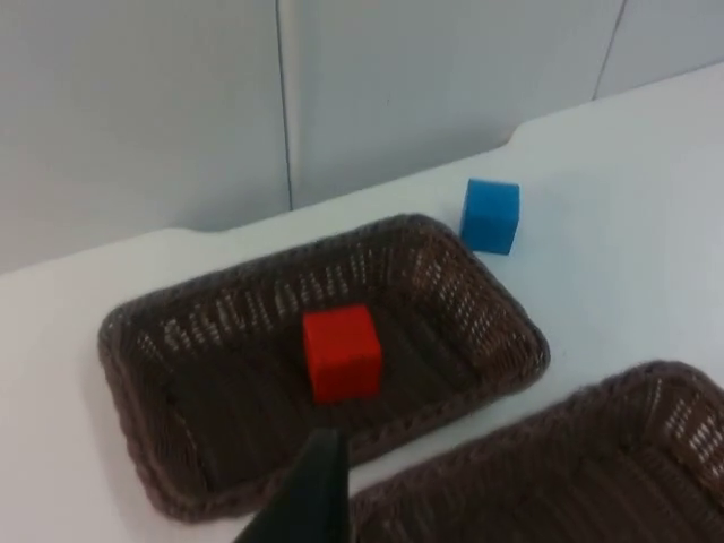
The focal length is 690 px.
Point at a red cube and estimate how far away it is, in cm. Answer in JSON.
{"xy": [343, 347], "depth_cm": 49.3}
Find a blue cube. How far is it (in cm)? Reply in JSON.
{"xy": [491, 212], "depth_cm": 63.2}
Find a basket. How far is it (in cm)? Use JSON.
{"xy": [201, 356], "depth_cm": 54.8}
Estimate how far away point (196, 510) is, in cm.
40.7
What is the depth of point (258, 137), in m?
0.65
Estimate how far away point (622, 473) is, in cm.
49.8
